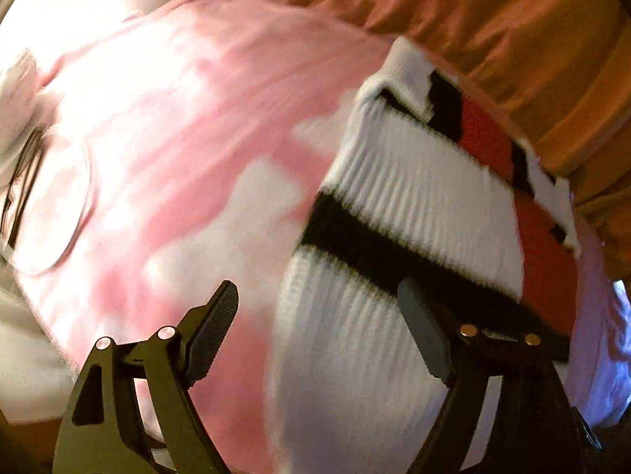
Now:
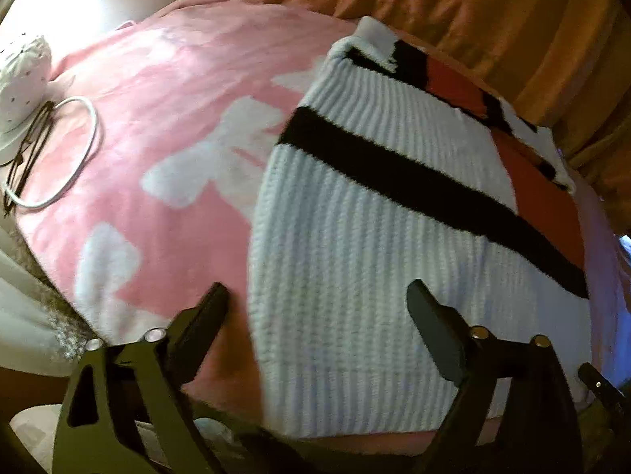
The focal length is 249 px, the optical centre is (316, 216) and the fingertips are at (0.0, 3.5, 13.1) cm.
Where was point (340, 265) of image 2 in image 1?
[349, 383]
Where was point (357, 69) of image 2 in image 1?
[388, 118]
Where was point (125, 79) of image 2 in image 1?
[123, 102]
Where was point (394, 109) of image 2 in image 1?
[425, 181]
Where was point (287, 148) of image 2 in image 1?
[308, 258]
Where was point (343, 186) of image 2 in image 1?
[361, 298]
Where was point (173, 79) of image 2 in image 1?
[178, 114]
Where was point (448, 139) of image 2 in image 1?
[472, 219]
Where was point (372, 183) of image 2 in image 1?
[392, 290]
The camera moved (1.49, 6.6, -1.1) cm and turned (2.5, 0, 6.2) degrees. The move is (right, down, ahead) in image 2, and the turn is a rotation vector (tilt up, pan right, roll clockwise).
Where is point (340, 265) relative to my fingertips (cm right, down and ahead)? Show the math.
Match in image 1: (349, 383)
Lens distortion: too large to triangulate
Depth ≈ 12.3 cm
Right of the camera = (x - centre x) * depth / focal length = (340 - 316) * 12.3 / 249 = 1.2 cm
Down from the camera = (y - centre y) * depth / focal length = (265 - 216) * 12.3 / 249 = 2.4 cm
From the fingertips = (right, down, depth) - fingertips = (1.2, 2.4, 12.3) - (0.0, 3.5, 13.1) = (1.2, -1.1, -0.8) cm
Would closing now pinch that exact spot? maybe
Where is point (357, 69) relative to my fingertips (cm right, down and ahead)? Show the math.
Match in image 1: (388, 118)
Lens distortion: too large to triangulate
Depth ≈ 24.6 cm
Right of the camera ≈ 4.7 cm
Down from the camera ≈ -16.9 cm
From the fingertips = (right, down, depth) - fingertips = (4.7, -16.9, 24.6) - (0.0, 3.5, 13.1) = (4.7, -20.4, 11.5) cm
Would closing now pinch that exact spot? no
